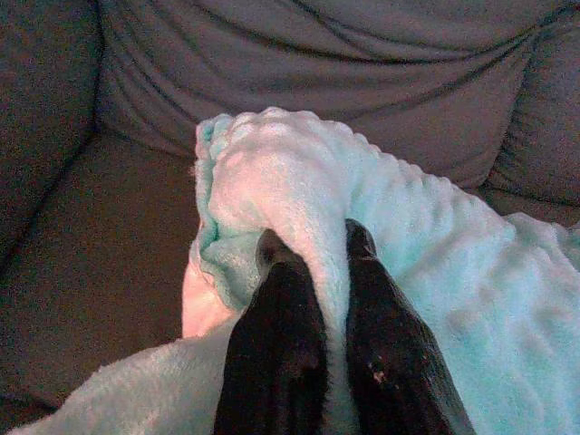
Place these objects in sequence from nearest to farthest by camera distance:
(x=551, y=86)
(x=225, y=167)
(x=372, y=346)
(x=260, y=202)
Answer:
(x=372, y=346)
(x=260, y=202)
(x=225, y=167)
(x=551, y=86)

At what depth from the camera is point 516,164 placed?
1.628ft

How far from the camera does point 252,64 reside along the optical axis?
34.7 cm

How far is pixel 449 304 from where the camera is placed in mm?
110

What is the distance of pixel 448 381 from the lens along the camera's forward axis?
60 mm

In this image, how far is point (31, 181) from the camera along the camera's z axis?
0.959ft

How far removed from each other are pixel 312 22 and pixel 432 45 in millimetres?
132

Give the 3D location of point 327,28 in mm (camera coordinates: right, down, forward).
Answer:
(32, -178, 346)

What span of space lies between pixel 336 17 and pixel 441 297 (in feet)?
0.999

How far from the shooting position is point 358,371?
0.061m

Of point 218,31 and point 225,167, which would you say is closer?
point 225,167

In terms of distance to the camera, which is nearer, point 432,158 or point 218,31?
point 218,31

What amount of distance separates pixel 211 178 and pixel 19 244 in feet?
0.806

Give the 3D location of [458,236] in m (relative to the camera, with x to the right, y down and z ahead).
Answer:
(0.061, 0.008, 0.137)

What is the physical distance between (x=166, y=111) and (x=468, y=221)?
0.313 m

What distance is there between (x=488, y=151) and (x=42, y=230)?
20.00 inches

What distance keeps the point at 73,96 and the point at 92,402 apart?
335 millimetres

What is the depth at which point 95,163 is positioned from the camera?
0.359 m

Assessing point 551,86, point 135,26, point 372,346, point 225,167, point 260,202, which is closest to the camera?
point 372,346

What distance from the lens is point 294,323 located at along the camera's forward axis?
0.064m

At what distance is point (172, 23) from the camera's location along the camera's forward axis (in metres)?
0.324

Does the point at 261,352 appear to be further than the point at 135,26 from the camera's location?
No

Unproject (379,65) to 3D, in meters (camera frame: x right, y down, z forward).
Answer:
(0.088, -0.155, 0.376)
